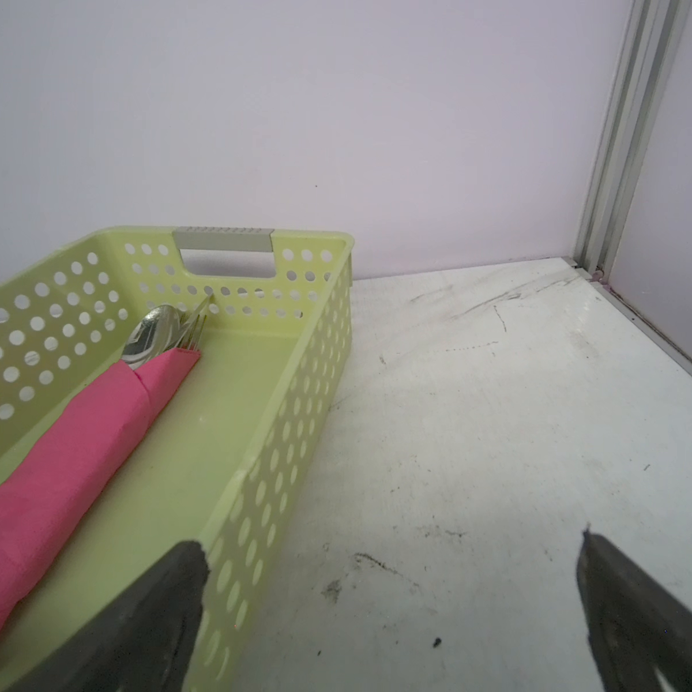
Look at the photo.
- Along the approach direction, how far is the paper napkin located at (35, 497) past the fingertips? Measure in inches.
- ~3.1 in
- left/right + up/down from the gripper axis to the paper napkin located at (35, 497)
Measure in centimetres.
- 17.1 cm left, 6.6 cm down
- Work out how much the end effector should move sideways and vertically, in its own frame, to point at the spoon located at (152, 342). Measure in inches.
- 6.5 in left, 1.8 in down
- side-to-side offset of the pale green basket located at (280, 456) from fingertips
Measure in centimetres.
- 4.3 cm left
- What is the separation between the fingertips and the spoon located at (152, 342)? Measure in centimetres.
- ~25.8 cm
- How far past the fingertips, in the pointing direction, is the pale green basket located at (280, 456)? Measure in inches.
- ~2.6 in
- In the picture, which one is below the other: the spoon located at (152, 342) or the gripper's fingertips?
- the gripper's fingertips
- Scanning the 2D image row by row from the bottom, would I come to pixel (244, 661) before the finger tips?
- yes
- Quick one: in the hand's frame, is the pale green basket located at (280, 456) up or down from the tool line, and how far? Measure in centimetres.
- 3.2 cm down
